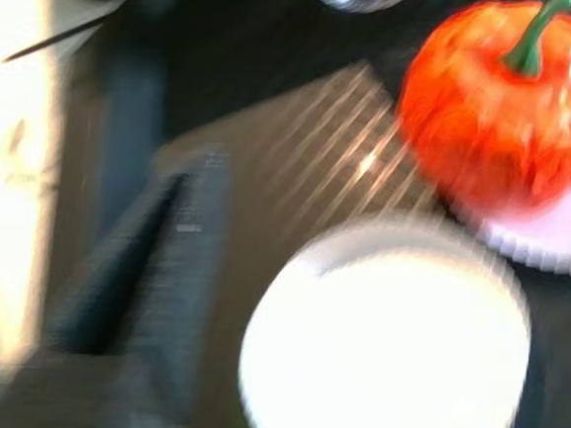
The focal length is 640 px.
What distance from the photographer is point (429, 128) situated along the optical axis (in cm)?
23.0

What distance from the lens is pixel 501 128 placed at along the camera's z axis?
0.210 meters

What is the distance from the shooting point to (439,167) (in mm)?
235

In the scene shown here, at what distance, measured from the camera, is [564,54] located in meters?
0.212

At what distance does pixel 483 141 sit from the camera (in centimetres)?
21.3

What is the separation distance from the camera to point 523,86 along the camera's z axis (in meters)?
0.212

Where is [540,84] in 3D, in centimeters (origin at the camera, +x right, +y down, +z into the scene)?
(8.8, -4.5, 21.1)

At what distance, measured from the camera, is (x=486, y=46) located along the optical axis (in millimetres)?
219

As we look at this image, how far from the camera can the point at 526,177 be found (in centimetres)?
21.7
